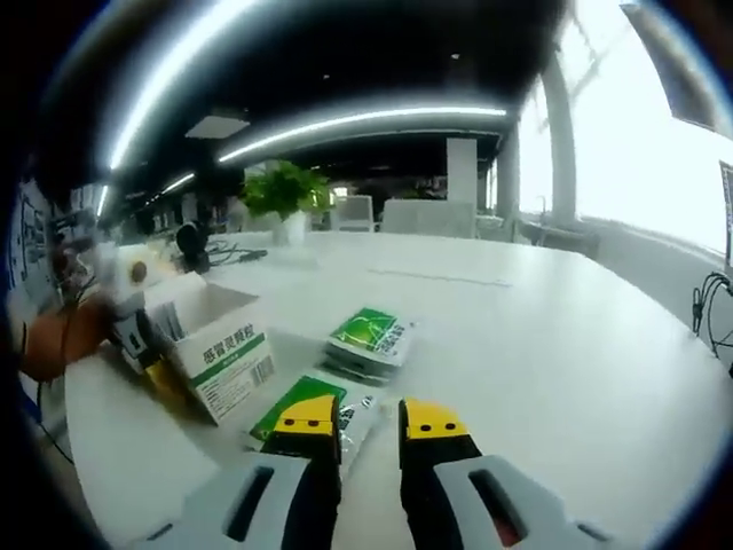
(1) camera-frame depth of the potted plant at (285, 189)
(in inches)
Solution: 30.6 inches
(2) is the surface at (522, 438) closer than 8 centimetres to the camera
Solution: no
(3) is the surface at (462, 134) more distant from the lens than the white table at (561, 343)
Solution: yes
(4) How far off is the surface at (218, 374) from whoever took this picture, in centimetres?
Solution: 12.9 centimetres
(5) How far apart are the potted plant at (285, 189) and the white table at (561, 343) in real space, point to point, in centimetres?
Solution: 87.8 centimetres
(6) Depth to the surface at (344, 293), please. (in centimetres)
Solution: 38.3 centimetres
